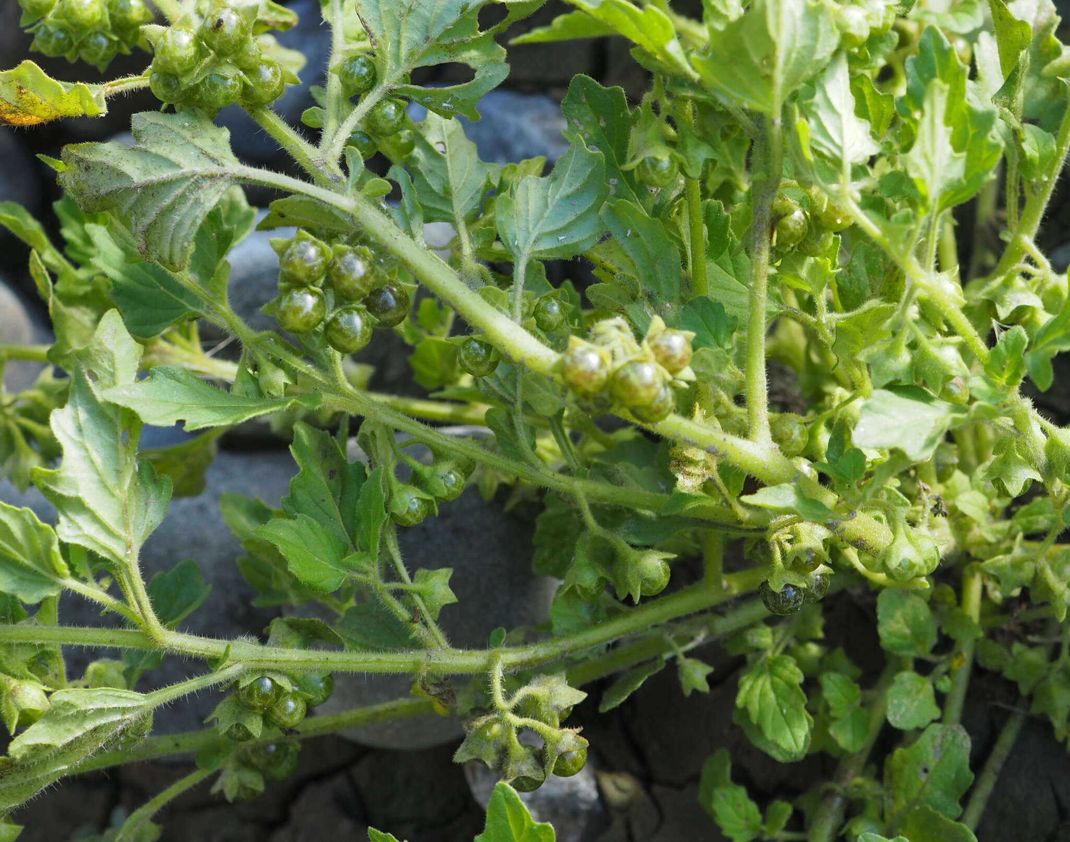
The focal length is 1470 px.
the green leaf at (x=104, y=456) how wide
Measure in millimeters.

approx. 22 mm

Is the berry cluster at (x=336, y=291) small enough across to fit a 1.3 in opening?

yes

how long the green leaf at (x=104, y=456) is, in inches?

approx. 1.6 in

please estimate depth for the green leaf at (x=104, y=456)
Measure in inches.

approx. 9.4 in

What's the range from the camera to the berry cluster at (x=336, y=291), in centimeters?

approx. 23.1 cm

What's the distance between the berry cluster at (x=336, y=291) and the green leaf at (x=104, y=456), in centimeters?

approx. 4.7 cm

